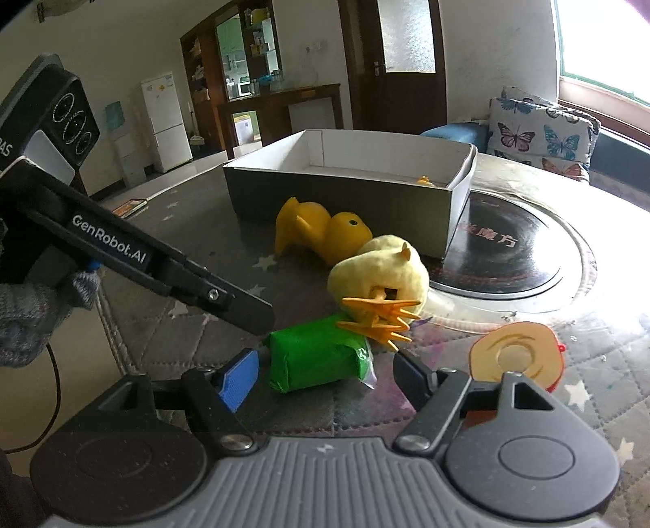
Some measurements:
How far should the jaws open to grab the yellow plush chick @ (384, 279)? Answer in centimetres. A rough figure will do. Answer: Close to 6cm.
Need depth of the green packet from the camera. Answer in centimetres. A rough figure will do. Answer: Maybe 17cm.
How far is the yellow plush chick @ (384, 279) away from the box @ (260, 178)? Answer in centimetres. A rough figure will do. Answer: I'd say 22cm.
